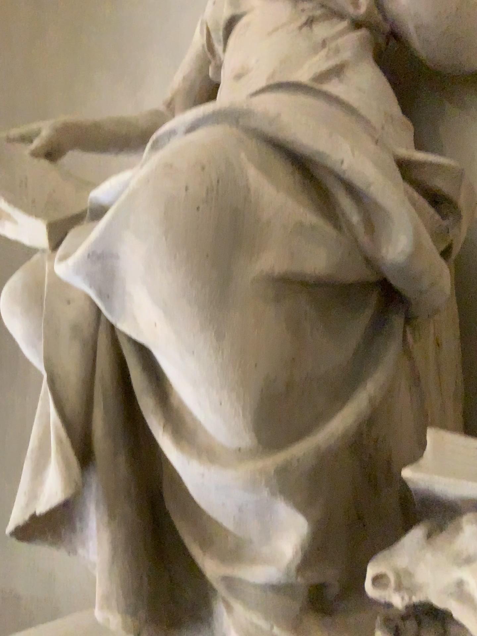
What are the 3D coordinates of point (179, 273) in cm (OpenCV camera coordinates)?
(-10, -7, 89)

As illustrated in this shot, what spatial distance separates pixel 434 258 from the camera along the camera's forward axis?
1.12m

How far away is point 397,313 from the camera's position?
1233 millimetres

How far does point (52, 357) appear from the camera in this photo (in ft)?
3.85

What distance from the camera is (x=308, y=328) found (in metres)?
1.01

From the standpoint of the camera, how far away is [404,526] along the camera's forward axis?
3.52 ft

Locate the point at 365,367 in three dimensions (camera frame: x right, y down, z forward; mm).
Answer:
(264, 108, 1120)

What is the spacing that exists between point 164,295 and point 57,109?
239cm

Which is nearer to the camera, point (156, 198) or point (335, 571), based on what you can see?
point (156, 198)

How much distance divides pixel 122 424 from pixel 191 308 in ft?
1.35

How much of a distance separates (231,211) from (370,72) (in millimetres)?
971

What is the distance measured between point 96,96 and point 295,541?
269cm

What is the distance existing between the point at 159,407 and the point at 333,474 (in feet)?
1.23

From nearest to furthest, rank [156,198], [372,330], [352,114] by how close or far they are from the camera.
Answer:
[156,198] < [372,330] < [352,114]

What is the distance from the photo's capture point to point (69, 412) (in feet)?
3.73

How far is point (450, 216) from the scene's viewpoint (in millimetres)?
1318

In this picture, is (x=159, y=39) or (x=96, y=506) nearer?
(x=96, y=506)

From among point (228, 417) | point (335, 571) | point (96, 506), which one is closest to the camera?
point (228, 417)

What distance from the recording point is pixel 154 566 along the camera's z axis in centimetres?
115

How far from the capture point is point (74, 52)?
2.95 meters

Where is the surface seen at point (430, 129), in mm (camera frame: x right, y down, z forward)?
(720, -708, 2016)

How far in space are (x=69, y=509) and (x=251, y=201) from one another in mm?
820

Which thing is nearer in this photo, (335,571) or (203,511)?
(335,571)
